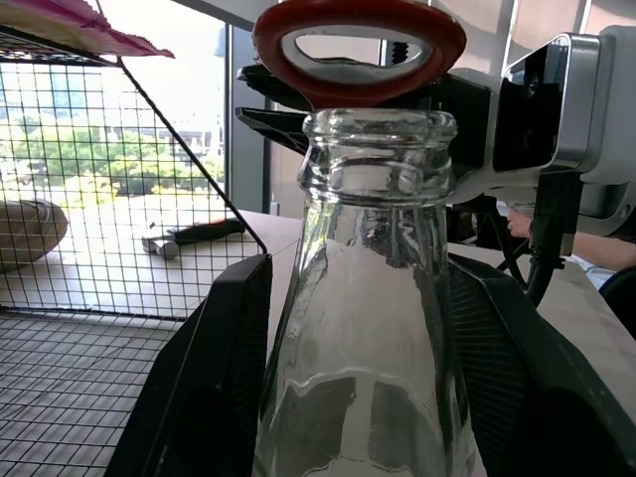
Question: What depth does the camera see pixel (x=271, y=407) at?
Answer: 7.9 centimeters

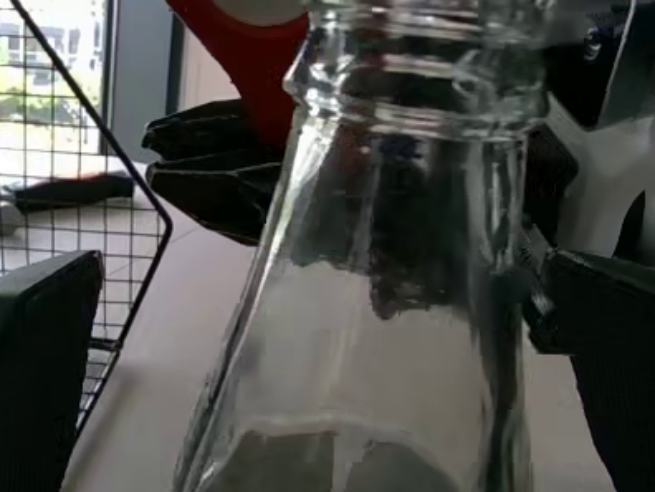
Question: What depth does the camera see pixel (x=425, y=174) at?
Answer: 9.3 centimeters

